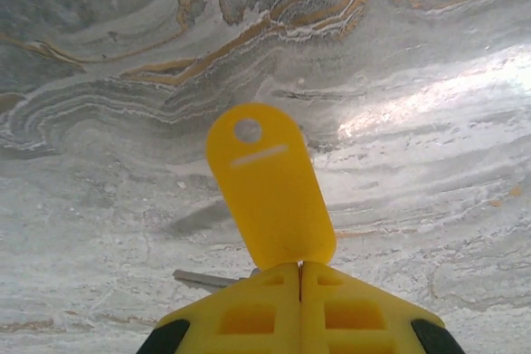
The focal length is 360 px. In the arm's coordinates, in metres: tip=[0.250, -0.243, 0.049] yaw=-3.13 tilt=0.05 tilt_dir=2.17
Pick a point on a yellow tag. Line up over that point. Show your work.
Yellow tag: pixel (266, 177)
Going straight down, the gripper lands at: (297, 255)
Offset right in the image ≈ -0.008 m
Offset up in the image ≈ 0.024 m
Image right, in the arm's axes = (cos(yaw), sin(yaw)) = (cos(-3.13), sin(-3.13)) = (-1.000, -0.012)
Image up, in the arm's axes = (-sin(yaw), cos(yaw)) = (0.012, -1.000)
Move = offset right * image right + offset up * image up = -0.008 * (-1.000, -0.012) + 0.024 * (0.012, -1.000) = (0.008, -0.024) m
New position = tip + move = (0.250, -0.243) + (0.008, -0.024) = (0.258, -0.267) m
Distance to move = sqrt(0.008^2 + (-0.024)^2) = 0.025 m
Lined up before the move (within 0.02 m)? 0.025 >= 0.02, so no
